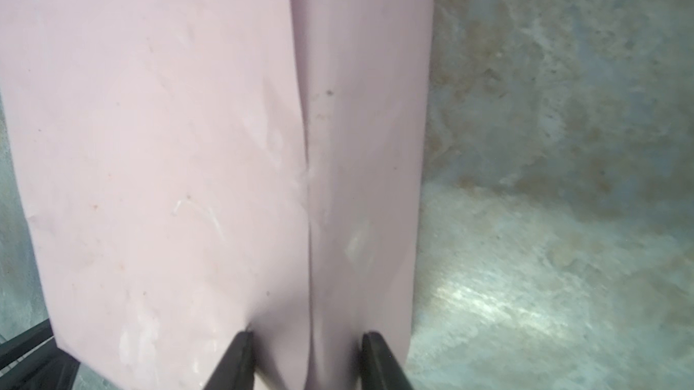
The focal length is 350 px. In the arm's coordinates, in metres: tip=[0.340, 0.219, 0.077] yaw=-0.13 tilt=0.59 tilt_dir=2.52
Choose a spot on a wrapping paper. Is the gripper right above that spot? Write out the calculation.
Wrapping paper: pixel (213, 27)
Spot straight below the gripper: (315, 351)
Error right in the image ≈ -0.016 m
Error up in the image ≈ 0.079 m
Image right, in the arm's axes = (cos(yaw), sin(yaw)) = (cos(-0.13), sin(-0.13)) = (0.992, -0.130)
Image up, in the arm's axes = (-sin(yaw), cos(yaw)) = (0.130, 0.992)
Move = error right * image right + error up * image up = -0.016 * (0.992, -0.130) + 0.079 * (0.130, 0.992) = (-0.006, 0.080) m
Target = tip + move = (0.340, 0.219) + (-0.006, 0.080) = (0.334, 0.299) m
Distance to move = sqrt((-0.006)^2 + 0.080^2) = 0.080 m
Lined up (within 0.02 m)? 0.080 >= 0.02, so no
